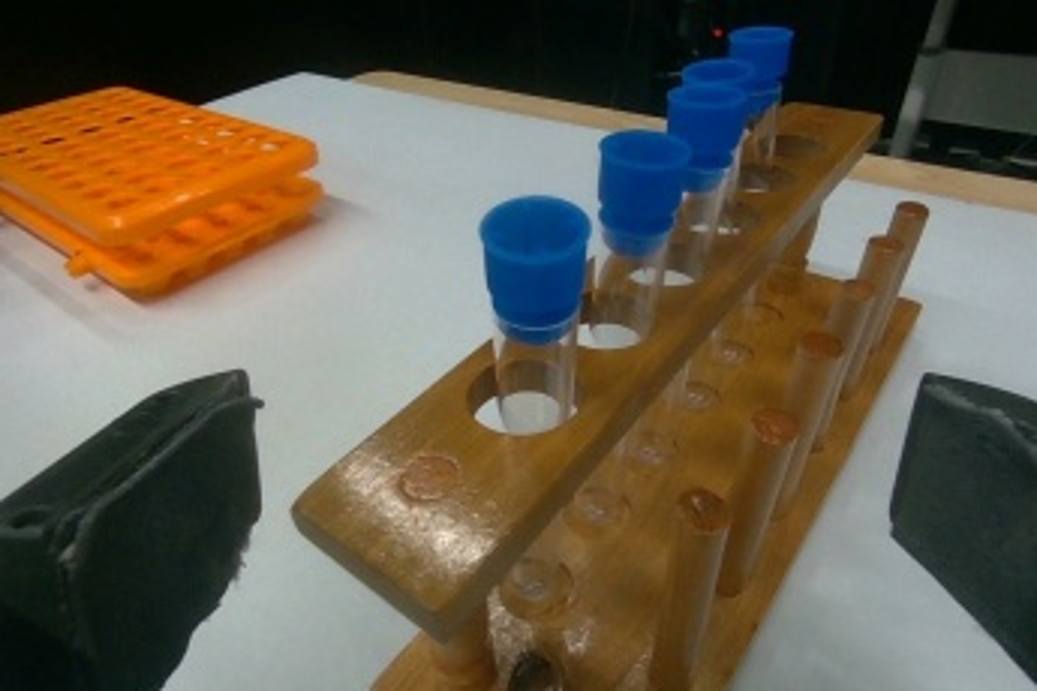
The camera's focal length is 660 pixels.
Query: If only the right half of the picture were kept, would the orange rack @ [151, 184] be cropped out?
A) no B) yes
Result: B
Query: If the orange rack @ [151, 184] had to be moved to sit on the centre marker, should it go left or right?
A) right B) left
Result: A
Query: Where would the chunky blue cap @ [704, 106] land, bottom or top, once the image is given a quarter-turn counterclockwise?
A) bottom B) top
Result: B
